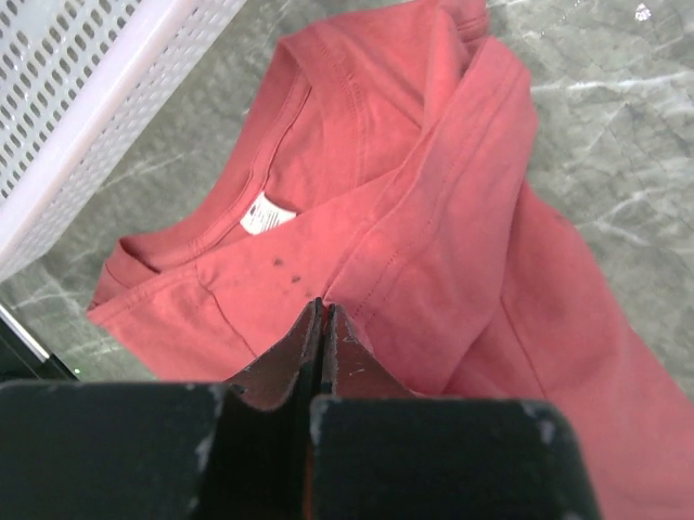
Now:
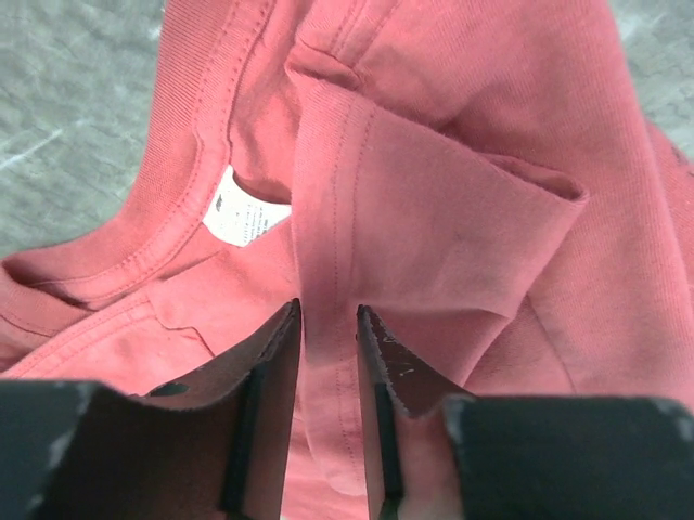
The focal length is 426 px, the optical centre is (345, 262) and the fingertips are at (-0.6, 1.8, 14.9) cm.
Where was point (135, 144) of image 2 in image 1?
[219, 166]
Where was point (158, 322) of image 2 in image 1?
[198, 279]
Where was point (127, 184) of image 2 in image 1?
[208, 189]
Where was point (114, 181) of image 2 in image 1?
[201, 186]
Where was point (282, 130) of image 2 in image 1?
[298, 173]
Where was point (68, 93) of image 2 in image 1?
[192, 136]
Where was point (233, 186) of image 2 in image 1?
[264, 200]
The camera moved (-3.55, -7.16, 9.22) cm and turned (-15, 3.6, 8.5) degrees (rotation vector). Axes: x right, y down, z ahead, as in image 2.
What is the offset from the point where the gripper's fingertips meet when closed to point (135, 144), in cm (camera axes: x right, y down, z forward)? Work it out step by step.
In image 1: (219, 166)
Lens distortion: small
Corrected for the turn = (219, 166) rotated by (15, -3.6, -8.5) degrees = (152, 60)
Parallax in y = 60 - 144 = -84 px
Pixels from centre = 60 - 262 = -202 px
Depth = (focal length * move down - pixels from centre * move ahead) / parallax = (426 * (-7.16) - (-202) * 9.22) / (-84) = (-3050.16 - (-1862.44)) / (-84) = -1187.72 / (-84) = 14.1 cm
Right of the camera = (x - centre x) * depth / focal length = (135 - 345) * 14.1 / 426 = -7.0 cm
Down from the camera = (y - centre y) * depth / focal length = (144 - 262) * 14.1 / 426 = -3.9 cm
Offset = (right, down, depth) - fingertips = (-7.0, -3.9, 14.1) - (-0.6, 1.8, 14.9) = (-6.4, -5.7, -0.8) cm
Between the fingers? no
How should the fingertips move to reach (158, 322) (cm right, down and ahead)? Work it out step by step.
In image 1: (198, 279)
Lens distortion: small
Corrected for the turn = (198, 279) rotated by (15, -3.6, -8.5) degrees = (160, 190)
Parallax in y = 190 - 322 = -132 px
Pixels from centre = 190 - 262 = -72 px
Depth = (focal length * move down - pixels from centre * move ahead) / parallax = (426 * (-7.16) - (-72) * 9.22) / (-132) = (-3050.16 - (-663.84)) / (-132) = -2386.32 / (-132) = 18.1 cm
Right of the camera = (x - centre x) * depth / focal length = (158 - 345) * 18.1 / 426 = -7.9 cm
Down from the camera = (y - centre y) * depth / focal length = (322 - 262) * 18.1 / 426 = 2.5 cm
Offset = (right, down, depth) - fingertips = (-7.9, 2.5, 18.1) - (-0.6, 1.8, 14.9) = (-7.3, 0.7, 3.2) cm
Between the fingers? no
